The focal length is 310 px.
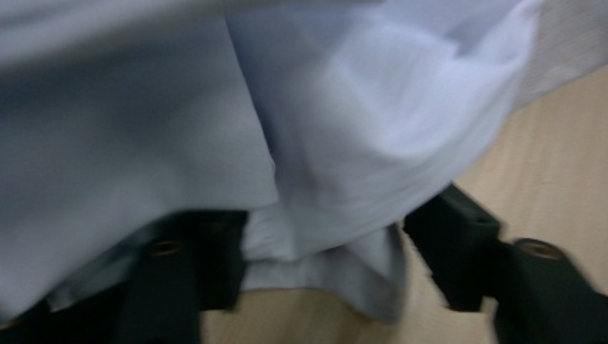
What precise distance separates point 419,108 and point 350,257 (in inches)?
1.83

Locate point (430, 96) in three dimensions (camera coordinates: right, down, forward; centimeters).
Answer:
(2.8, -1.7, 6.8)

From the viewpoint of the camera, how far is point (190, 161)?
0.067 m

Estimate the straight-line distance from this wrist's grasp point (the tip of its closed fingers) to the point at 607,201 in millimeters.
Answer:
118

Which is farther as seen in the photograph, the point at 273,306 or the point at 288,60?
the point at 273,306

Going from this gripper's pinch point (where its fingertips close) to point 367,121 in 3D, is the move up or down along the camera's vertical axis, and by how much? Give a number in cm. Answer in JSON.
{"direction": "up", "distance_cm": 1.8}

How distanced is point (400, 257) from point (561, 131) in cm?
10.7

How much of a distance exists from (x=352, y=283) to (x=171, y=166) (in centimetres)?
5.9

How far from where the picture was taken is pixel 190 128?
6.4 centimetres

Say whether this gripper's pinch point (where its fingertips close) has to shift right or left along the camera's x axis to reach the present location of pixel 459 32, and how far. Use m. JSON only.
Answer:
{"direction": "right", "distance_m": 0.027}

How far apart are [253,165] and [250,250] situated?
0.90 inches

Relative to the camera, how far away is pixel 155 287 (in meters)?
0.057

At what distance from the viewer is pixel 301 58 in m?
0.065

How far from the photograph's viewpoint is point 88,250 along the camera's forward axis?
0.207 feet

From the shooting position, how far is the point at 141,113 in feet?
0.202

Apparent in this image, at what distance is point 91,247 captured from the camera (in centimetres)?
6.3

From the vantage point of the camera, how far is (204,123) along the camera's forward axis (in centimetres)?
6.4

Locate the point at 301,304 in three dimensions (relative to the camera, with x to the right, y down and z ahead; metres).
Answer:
(-0.001, 0.038, 0.090)

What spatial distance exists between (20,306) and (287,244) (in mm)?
53

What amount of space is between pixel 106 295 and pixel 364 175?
0.059 meters

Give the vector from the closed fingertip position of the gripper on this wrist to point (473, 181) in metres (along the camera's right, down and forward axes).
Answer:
(0.053, -0.004, 0.001)

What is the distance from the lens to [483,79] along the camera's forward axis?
0.225 feet

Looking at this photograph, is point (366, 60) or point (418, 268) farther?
point (418, 268)

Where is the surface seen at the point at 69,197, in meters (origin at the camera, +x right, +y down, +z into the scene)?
(-0.045, 0.005, 0.059)

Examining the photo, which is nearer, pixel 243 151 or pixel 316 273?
pixel 243 151
